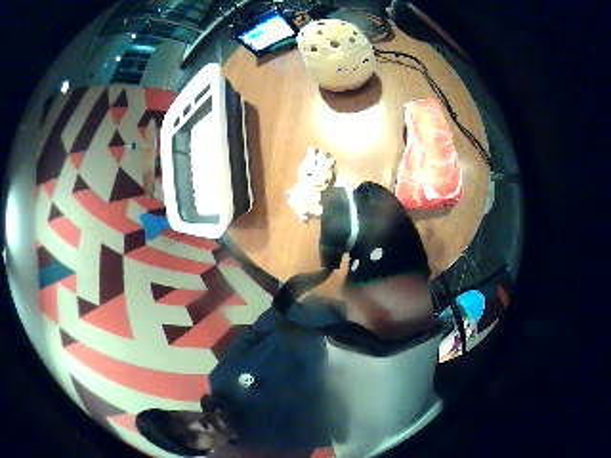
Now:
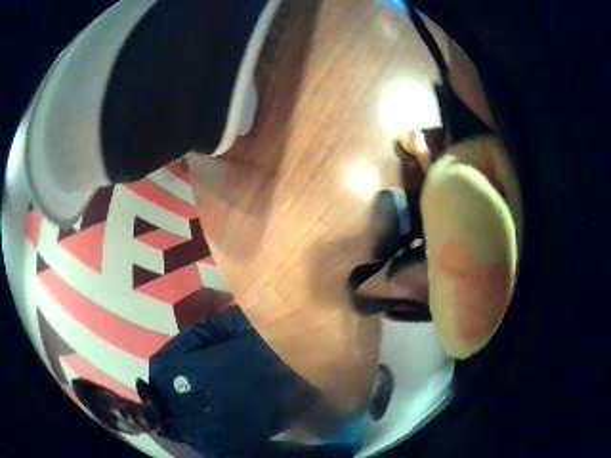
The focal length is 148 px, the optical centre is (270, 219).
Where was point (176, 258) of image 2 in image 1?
[200, 309]
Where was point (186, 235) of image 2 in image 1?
[202, 288]
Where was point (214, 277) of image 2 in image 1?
[240, 316]
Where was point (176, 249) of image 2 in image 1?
[197, 302]
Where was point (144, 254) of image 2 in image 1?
[169, 313]
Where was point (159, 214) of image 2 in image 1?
[172, 277]
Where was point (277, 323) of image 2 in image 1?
[285, 263]
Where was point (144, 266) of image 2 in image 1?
[172, 323]
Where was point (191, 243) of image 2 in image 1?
[209, 293]
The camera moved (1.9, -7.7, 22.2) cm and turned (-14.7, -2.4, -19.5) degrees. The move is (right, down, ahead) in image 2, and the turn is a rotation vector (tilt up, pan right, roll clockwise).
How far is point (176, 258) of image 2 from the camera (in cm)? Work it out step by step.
In image 1: (200, 309)
Lens distortion: too large to triangulate
Depth by eye ~ 119.0 cm
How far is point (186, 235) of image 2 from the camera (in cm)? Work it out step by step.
In image 1: (202, 288)
Lens distortion: too large to triangulate
Depth by eye ~ 142.9 cm
